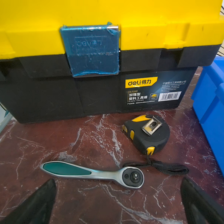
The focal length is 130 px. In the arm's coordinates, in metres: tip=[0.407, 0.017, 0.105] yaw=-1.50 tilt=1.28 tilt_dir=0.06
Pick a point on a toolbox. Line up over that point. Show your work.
Toolbox: pixel (74, 25)
Going straight down, the gripper lands at: (115, 212)
Offset right in the image ≈ -0.048 m
Offset up in the image ≈ 0.133 m
Image right, in the arm's axes = (cos(yaw), sin(yaw)) = (cos(-1.50), sin(-1.50)) = (0.071, -0.997)
Image up, in the arm's axes = (-sin(yaw), cos(yaw)) = (0.997, 0.071)
Move = offset right * image right + offset up * image up = -0.048 * (0.071, -0.997) + 0.133 * (0.997, 0.071) = (0.129, 0.057) m
Target = tip + move = (0.407, 0.017) + (0.129, 0.057) = (0.536, 0.074) m
Distance to move = sqrt(0.129^2 + 0.057^2) = 0.141 m
Lined up already (within 0.02 m)? 0.141 >= 0.02, so no
